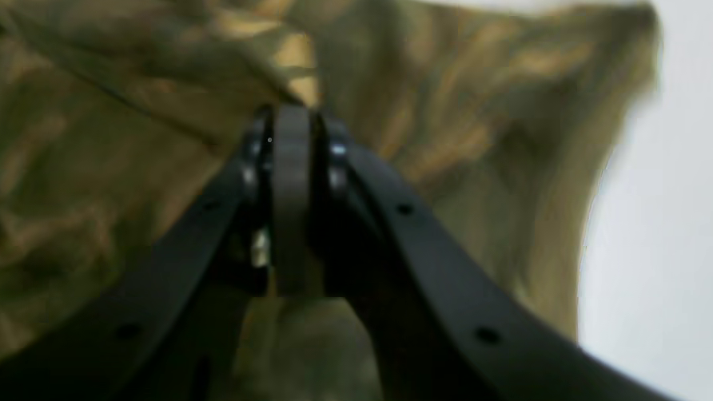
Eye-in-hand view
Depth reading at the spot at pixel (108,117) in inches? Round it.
6 in or so.

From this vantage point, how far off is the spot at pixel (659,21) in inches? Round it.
The camera is 6 in from the spot at pixel (659,21).

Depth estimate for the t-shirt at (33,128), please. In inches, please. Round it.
Maybe 6 in.

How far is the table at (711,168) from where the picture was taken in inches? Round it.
6 in or so.

